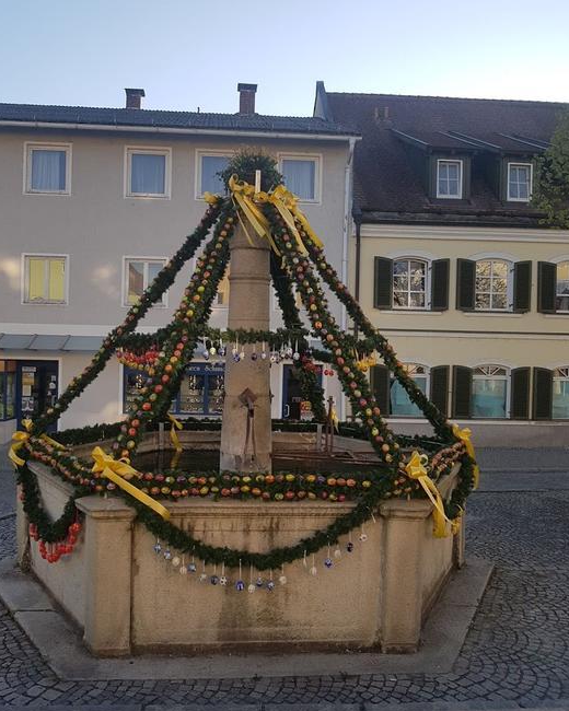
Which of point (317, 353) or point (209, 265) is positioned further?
point (317, 353)

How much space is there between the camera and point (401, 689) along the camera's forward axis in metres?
5.01

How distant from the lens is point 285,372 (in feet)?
66.3

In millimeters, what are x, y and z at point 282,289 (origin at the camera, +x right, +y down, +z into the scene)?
(-20, -799, 8175)

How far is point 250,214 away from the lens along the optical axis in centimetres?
671

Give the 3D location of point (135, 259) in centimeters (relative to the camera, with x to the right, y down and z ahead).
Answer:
(-437, -280, 1974)

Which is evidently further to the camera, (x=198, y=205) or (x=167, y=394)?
(x=198, y=205)

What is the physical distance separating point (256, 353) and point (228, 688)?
3.18 metres

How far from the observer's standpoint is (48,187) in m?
19.7

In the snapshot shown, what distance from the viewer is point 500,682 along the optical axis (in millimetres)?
5177

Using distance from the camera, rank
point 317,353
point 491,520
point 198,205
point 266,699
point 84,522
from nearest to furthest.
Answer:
point 266,699 < point 84,522 < point 317,353 < point 491,520 < point 198,205

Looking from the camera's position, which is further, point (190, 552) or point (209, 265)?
point (209, 265)

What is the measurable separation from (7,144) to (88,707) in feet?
60.3

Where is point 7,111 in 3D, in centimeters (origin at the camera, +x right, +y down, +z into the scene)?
(-850, -749, 2064)

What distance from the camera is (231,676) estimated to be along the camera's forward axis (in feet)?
16.8

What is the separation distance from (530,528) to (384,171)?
15.1m

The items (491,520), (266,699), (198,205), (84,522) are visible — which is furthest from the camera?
(198,205)

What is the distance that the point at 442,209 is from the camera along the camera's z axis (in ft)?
66.4

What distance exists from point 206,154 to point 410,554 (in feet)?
53.7

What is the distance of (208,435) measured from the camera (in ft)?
32.6

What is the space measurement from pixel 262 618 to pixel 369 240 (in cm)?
1568

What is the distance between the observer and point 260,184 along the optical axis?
22.8 ft

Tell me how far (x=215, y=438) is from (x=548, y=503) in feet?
20.6
